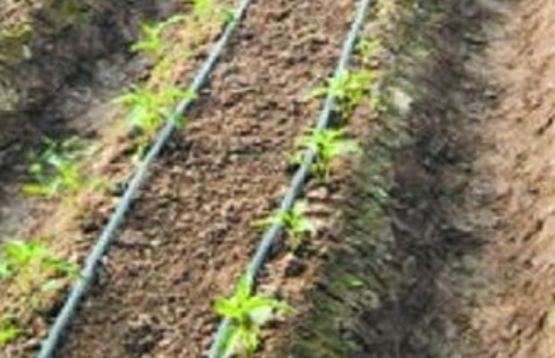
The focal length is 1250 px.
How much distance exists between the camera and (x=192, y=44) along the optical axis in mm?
7456

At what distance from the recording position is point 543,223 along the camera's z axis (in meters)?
6.15

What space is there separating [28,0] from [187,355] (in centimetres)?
366

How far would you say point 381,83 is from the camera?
6.85 meters

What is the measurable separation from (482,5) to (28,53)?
302 cm

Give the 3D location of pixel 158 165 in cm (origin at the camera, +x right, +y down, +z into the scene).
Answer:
(-59, -7, 622)

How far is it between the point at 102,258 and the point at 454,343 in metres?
1.60

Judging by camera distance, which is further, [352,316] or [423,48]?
[423,48]

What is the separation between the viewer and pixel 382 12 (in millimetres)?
7594

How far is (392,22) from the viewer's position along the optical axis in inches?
295

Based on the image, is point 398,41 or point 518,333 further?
point 398,41

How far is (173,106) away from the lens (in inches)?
264

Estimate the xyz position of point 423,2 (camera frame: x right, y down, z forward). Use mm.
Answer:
(923, -1116, 7899)

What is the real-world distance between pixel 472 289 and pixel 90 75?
3016 millimetres

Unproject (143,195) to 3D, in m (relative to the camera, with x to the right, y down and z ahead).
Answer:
(-0.64, 0.08, 5.98)

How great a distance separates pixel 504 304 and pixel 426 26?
2.45 metres

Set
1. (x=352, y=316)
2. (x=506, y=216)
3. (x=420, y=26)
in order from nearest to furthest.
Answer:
(x=352, y=316), (x=506, y=216), (x=420, y=26)

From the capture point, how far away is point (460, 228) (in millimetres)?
6275

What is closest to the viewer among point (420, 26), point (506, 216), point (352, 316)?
point (352, 316)

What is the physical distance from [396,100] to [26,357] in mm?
2722

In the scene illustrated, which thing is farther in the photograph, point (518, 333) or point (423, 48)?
point (423, 48)

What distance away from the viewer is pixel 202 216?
19.3ft

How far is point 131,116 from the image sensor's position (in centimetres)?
652
